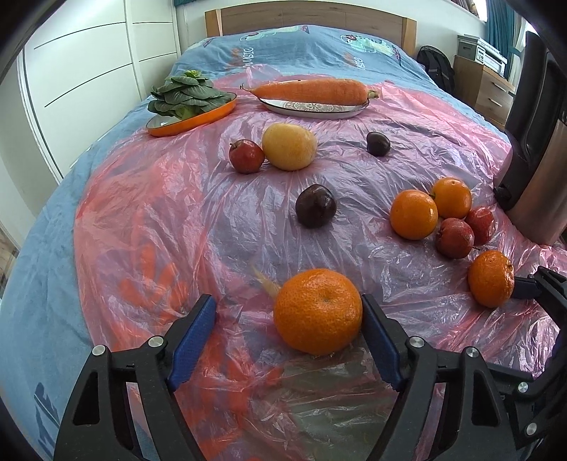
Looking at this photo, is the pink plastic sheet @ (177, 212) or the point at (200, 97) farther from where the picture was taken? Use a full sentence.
Of the two, the pink plastic sheet @ (177, 212) and the point at (200, 97), the farther is the point at (200, 97).
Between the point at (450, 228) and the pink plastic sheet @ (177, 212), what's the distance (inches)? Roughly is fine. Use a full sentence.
The 3D distance between the point at (450, 228) and the pink plastic sheet @ (177, 212) comes to 8 inches.
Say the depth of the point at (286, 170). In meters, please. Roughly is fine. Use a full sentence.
The point at (286, 170) sits 0.20 meters from the camera.
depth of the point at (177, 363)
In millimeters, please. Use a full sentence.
Seen from the camera, the point at (177, 363) lies at a depth of 63 millimeters.
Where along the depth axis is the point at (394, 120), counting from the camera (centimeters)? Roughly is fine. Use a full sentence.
Looking through the camera, the point at (394, 120) is about 26 centimeters away.
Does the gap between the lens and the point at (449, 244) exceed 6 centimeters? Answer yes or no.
Yes
